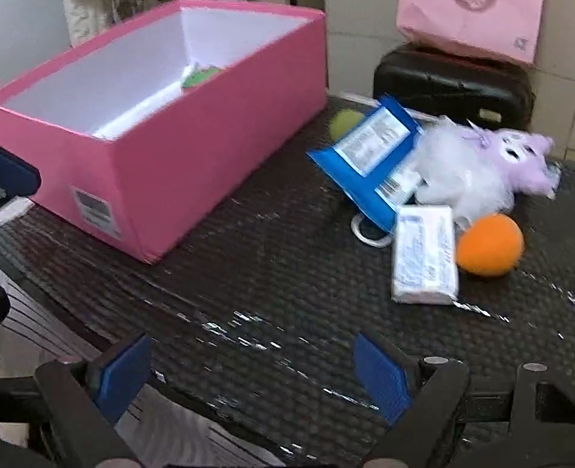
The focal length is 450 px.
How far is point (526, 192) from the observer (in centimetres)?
32.5

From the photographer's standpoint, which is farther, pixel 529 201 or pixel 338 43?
pixel 338 43

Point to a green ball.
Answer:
(343, 125)

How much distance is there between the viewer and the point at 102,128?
45.4 cm

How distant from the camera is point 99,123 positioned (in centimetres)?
45.0

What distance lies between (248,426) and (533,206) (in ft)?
0.92

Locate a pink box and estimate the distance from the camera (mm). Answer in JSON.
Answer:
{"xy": [160, 157], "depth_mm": 284}

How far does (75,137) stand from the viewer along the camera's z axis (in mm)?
255

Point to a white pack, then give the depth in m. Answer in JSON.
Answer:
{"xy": [425, 254], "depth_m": 0.284}

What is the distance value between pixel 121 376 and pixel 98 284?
220 millimetres

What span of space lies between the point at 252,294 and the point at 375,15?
97.3cm

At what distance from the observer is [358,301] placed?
28.1 cm

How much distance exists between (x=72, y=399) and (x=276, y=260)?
0.24 m

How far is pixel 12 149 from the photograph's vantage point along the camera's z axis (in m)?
0.33

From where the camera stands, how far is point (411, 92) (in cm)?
90.1

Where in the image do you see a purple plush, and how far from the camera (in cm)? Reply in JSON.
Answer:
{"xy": [488, 163], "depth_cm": 32.4}

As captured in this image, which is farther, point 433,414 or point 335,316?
point 335,316

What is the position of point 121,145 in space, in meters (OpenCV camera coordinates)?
(-0.097, -0.053, 0.251)

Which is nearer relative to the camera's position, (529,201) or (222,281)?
(222,281)

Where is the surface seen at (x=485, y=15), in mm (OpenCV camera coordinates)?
(412, -443, 788)

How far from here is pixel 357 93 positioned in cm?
119.1

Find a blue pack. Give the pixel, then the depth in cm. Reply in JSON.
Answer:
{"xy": [370, 160], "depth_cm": 34.1}

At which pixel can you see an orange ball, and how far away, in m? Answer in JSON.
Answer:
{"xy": [490, 245], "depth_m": 0.271}
